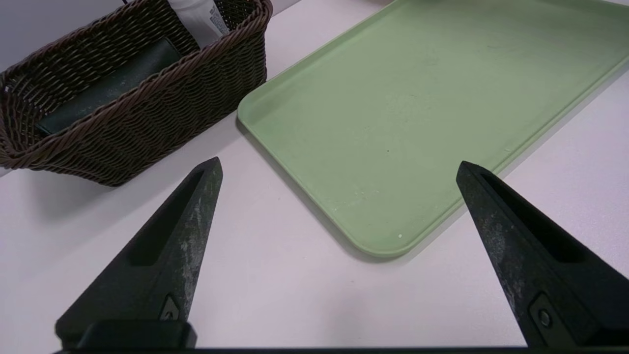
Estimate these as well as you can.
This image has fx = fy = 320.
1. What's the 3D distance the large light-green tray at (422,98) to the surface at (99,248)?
roughly 14.7 in
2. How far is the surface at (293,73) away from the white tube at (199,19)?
Straight line: 5.2 in.
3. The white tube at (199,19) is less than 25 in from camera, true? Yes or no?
yes
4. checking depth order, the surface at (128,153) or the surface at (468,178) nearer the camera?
The surface at (468,178).
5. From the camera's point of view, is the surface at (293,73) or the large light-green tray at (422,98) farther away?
The surface at (293,73), by depth.
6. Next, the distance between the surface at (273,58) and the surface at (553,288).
The distance is about 17.5 in.
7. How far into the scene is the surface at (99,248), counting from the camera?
Roughly 12.8 in from the viewpoint.
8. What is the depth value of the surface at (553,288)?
I'd say 2.8 in.
